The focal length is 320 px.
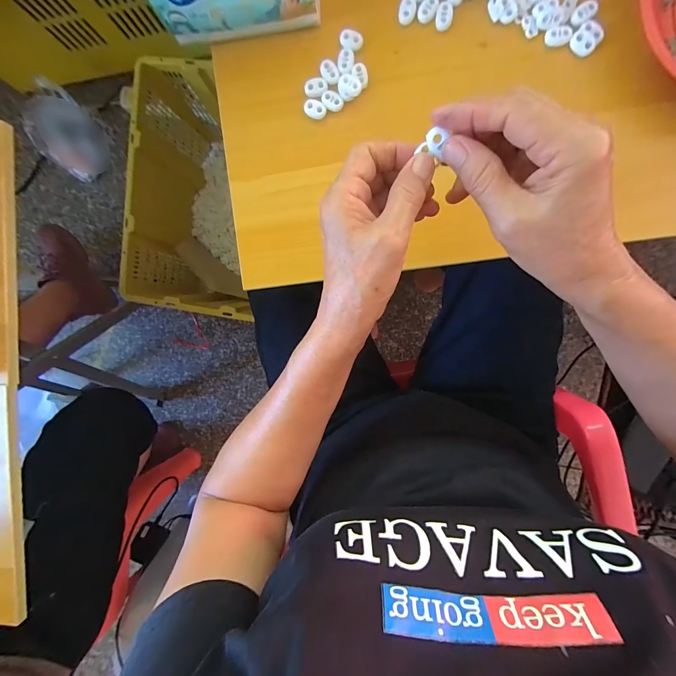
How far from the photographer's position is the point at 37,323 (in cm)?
70.6

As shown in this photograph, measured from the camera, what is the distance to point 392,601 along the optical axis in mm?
165

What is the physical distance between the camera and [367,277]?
0.666 feet

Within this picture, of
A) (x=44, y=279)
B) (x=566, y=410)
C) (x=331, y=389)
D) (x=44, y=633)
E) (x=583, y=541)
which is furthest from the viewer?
(x=44, y=279)

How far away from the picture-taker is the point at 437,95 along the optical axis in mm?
313

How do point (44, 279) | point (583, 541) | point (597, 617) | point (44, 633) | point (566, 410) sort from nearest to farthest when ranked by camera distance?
point (597, 617) < point (583, 541) < point (566, 410) < point (44, 633) < point (44, 279)

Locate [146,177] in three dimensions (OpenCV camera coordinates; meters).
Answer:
(-0.393, -0.330, 0.651)

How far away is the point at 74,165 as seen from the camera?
2.797ft

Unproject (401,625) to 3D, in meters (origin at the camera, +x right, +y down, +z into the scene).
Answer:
(0.032, 0.142, 0.157)

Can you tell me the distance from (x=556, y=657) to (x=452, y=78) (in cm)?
43.0

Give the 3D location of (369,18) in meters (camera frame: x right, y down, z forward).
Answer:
(0.030, -0.302, 0.300)

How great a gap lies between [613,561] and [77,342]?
80.6 cm

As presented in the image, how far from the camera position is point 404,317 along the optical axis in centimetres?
84.6

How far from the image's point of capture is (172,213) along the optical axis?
2.412 feet

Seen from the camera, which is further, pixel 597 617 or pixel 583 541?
pixel 583 541

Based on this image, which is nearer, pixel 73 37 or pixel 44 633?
pixel 44 633

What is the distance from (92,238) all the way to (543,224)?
108.3 cm

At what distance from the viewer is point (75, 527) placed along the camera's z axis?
0.537m

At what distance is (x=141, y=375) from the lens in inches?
35.80

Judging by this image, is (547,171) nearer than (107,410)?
Yes

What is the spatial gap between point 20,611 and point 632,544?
2.055ft

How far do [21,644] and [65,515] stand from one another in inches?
6.30

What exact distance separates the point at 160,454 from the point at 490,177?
1.035 metres
